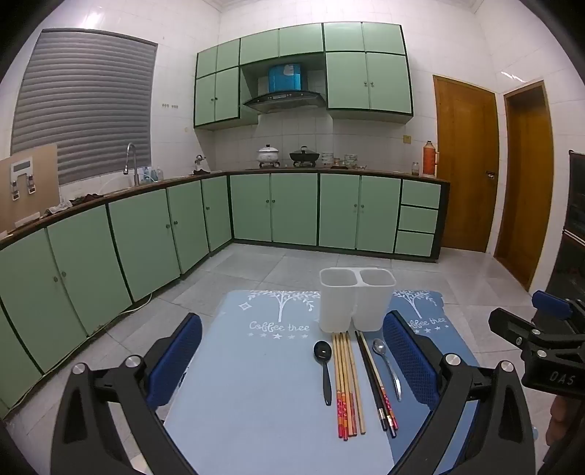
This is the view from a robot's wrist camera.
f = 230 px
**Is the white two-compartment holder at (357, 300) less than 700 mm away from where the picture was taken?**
Yes.

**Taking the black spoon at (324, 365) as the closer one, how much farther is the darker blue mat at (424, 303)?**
157 mm.

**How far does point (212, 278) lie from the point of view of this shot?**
1699 mm.

